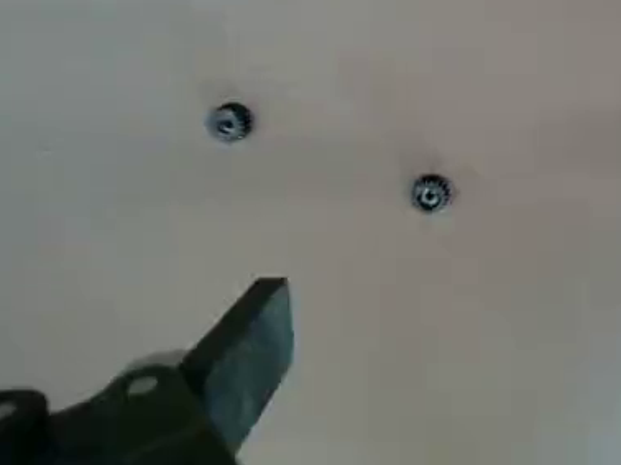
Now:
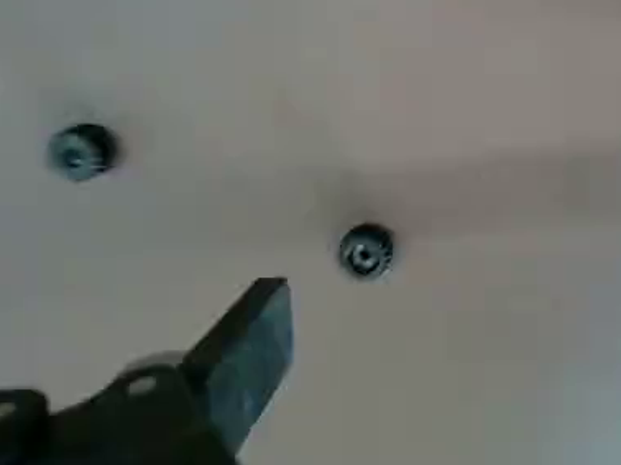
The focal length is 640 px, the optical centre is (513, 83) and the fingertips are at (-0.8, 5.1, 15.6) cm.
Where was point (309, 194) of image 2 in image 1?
[390, 152]
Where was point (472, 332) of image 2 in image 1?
[508, 257]
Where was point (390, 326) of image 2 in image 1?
[447, 251]
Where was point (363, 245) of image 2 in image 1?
[428, 188]
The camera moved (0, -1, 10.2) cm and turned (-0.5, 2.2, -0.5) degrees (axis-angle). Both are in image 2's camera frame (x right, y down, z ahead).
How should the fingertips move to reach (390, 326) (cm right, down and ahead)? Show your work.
Match in image 1: (447, 251)
Lens distortion: small
With the camera's turn undone = (447, 251) rotated by (0.5, -2.2, 0.5) degrees = (421, 245)
Disparity in y = 245 - 326 = -81 px
Pixels from centre = 245 - 83 = 162 px
Depth = (focal length * move down - pixels from centre * move ahead) / disparity = (640 * (-1) - 162 * 10.2) / (-81) = (-640 - 1652.4) / (-81) = -2292.4 / (-81) = 28.3 cm
Right of the camera = (x - centre x) * depth / focal length = (390 - 513) * 28.3 / 640 = -5.4 cm
Down from the camera = (y - centre y) * depth / focal length = (326 - 83) * 28.3 / 640 = 10.7 cm
Offset = (right, down, depth) - fingertips = (-5.4, 10.7, 28.3) - (-0.8, 5.1, 15.6) = (-4.6, 5.6, 12.7) cm
Between the fingers? no
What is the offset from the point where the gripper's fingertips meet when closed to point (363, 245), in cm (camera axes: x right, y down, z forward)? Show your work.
Match in image 1: (428, 188)
Lens distortion: small
With the camera's turn undone = (428, 188) rotated by (0.5, -2.2, 0.5) degrees = (402, 182)
Disparity in y = 182 - 245 = -63 px
Pixels from centre = 182 - 83 = 99 px
Depth = (focal length * move down - pixels from centre * move ahead) / disparity = (640 * (-1) - 99 * 10.2) / (-63) = (-640 - 1009.8) / (-63) = -1649.8 / (-63) = 26.2 cm
Right of the camera = (x - centre x) * depth / focal length = (363 - 513) * 26.2 / 640 = -6.1 cm
Down from the camera = (y - centre y) * depth / focal length = (245 - 83) * 26.2 / 640 = 6.6 cm
Offset = (right, down, depth) - fingertips = (-6.1, 6.6, 26.2) - (-0.8, 5.1, 15.6) = (-5.3, 1.5, 10.6) cm
Between the fingers? no
